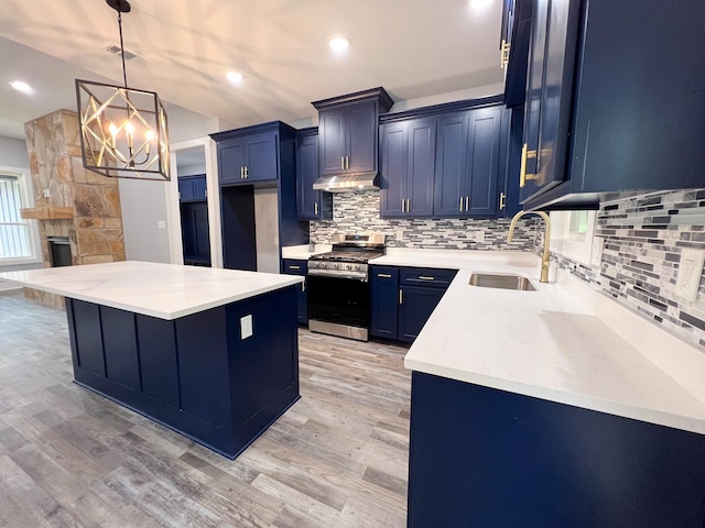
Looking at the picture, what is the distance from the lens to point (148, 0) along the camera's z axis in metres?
1.78

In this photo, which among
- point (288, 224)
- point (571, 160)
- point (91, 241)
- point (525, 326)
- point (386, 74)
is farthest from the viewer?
point (91, 241)

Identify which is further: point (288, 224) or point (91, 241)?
point (91, 241)

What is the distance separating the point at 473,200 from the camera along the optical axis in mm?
2799

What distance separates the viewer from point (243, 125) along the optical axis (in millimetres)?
4113

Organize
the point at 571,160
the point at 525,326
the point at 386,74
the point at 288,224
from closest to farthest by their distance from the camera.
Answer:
1. the point at 571,160
2. the point at 525,326
3. the point at 386,74
4. the point at 288,224

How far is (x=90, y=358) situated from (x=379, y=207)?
2940 millimetres

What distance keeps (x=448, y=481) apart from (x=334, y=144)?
3.17 meters

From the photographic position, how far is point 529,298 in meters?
1.40

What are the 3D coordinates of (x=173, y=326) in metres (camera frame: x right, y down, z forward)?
(-1.03, 0.36, 1.62)

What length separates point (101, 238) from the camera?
4336 mm

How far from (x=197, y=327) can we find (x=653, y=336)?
184 cm

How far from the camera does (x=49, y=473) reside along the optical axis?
1.43 metres

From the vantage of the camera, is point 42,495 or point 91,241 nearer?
point 42,495

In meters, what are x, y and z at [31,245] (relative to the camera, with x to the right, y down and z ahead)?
(-6.34, -0.36, 5.55)

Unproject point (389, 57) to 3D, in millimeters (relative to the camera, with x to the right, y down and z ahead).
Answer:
(311, -1741, 2373)

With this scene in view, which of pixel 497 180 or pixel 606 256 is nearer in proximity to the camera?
pixel 606 256

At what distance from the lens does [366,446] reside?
162 centimetres

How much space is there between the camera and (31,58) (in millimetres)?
2635

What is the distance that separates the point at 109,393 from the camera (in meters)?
2.06

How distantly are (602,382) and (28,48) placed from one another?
4450 millimetres

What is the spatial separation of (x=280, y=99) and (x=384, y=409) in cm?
331

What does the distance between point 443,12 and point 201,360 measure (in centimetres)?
265
